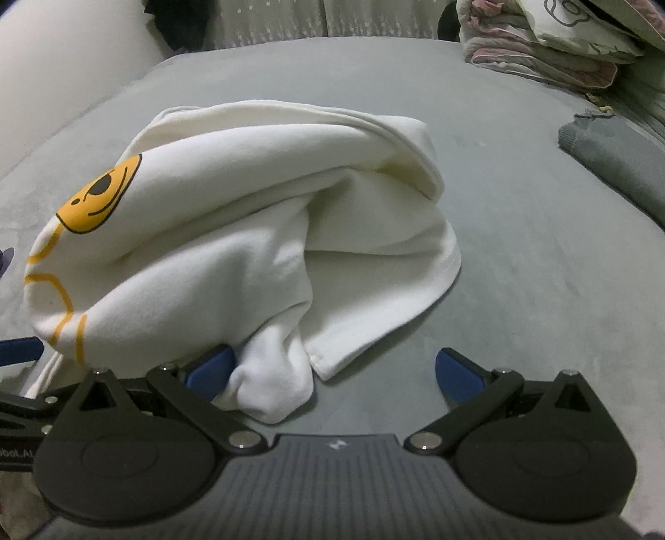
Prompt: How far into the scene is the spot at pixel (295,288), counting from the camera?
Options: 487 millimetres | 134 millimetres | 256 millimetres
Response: 134 millimetres

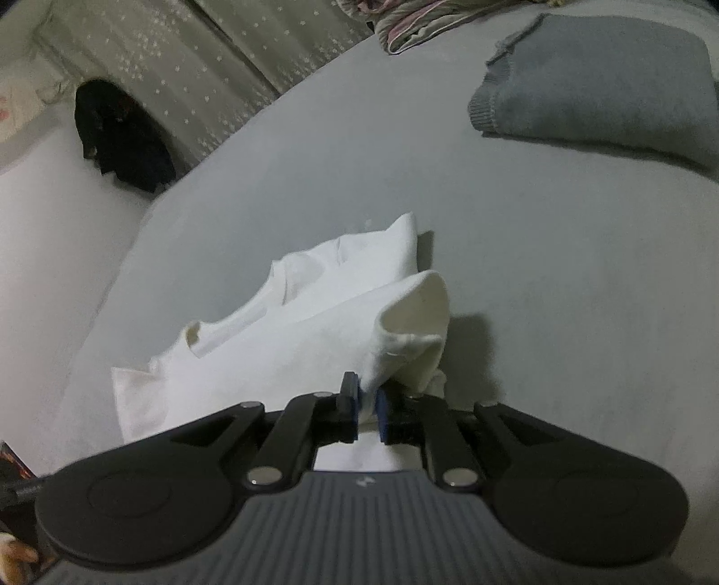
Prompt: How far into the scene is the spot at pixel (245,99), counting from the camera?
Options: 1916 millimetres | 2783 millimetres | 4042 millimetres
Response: 1916 millimetres

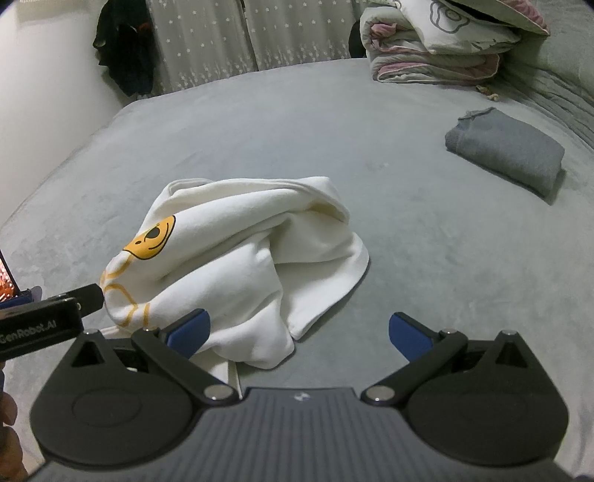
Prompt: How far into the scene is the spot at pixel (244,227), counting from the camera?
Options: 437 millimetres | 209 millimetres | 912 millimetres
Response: 209 millimetres

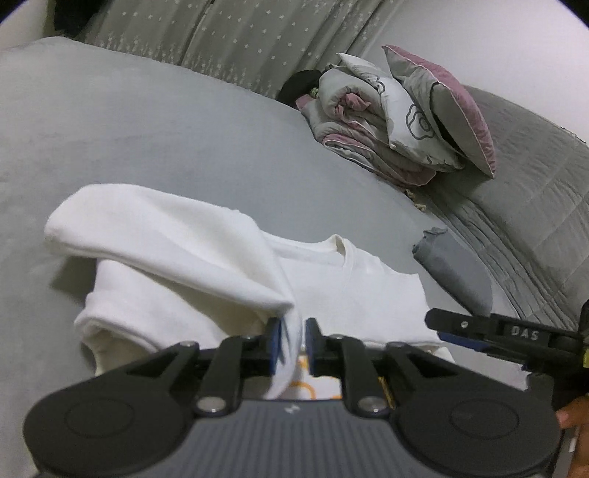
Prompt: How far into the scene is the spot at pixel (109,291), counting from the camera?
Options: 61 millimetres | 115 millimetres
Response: 115 millimetres

